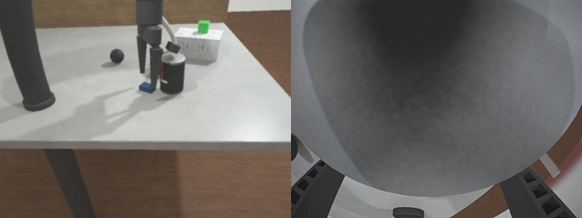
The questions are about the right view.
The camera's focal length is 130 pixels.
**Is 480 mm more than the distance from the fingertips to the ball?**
yes

